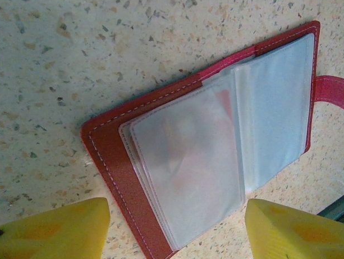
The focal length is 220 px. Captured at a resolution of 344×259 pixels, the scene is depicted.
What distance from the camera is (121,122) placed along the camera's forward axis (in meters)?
0.089

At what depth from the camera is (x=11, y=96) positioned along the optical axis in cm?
7.3

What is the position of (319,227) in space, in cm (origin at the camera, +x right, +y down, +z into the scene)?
(4.6, 3.0, 6.7)

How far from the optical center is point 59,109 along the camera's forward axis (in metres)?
0.082

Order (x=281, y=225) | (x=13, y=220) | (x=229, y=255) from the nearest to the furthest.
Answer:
(x=281, y=225) < (x=13, y=220) < (x=229, y=255)

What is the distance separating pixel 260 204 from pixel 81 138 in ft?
0.236

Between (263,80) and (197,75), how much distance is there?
4.3 centimetres

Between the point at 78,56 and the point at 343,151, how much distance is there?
30.1cm

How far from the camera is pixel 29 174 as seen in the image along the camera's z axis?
0.275 feet

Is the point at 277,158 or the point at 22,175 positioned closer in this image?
the point at 22,175

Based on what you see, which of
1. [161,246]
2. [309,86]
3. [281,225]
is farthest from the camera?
[309,86]

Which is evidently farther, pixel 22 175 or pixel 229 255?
pixel 229 255

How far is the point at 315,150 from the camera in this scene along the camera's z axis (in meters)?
0.212

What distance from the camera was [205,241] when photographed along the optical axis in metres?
0.165

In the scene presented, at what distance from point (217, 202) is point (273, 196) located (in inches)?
3.53

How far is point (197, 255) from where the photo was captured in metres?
0.166

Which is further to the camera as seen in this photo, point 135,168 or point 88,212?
point 135,168

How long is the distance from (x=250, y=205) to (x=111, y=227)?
72mm

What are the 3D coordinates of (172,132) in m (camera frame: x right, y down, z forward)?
(0.000, 0.001, 0.101)

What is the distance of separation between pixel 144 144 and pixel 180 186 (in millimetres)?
34

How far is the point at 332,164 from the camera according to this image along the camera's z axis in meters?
0.251

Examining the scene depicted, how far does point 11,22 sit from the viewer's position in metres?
0.066

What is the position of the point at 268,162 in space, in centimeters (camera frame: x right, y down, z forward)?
(6.8, 2.3, 15.3)
